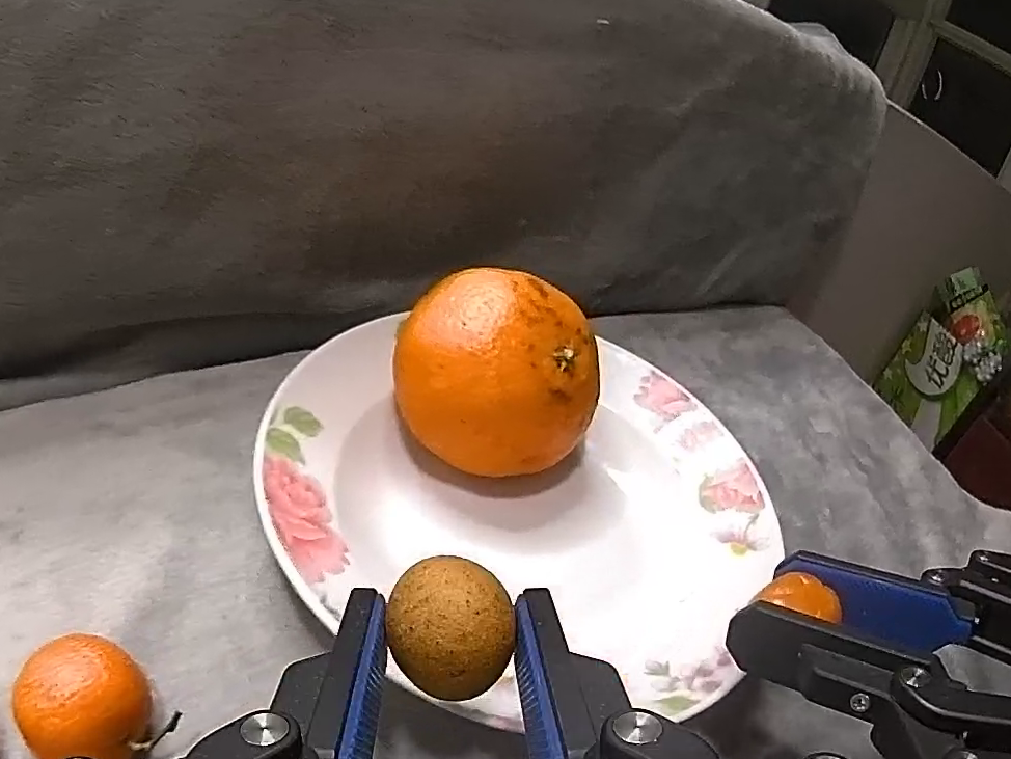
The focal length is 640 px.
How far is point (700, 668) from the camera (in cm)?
16.6
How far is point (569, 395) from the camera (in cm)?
20.4
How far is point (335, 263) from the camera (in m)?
0.243
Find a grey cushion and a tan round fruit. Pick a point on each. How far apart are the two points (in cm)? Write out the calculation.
Grey cushion: at (148, 505), depth ≈ 19.4 cm
Tan round fruit: at (448, 607), depth ≈ 11.1 cm
Gap across the image ≈ 10.0 cm
Depth gap = 19.4 − 11.1 = 8.3 cm
Distance = √(gap across the image² + depth gap²) = √(10.0² + 8.3²) = 13.0 cm
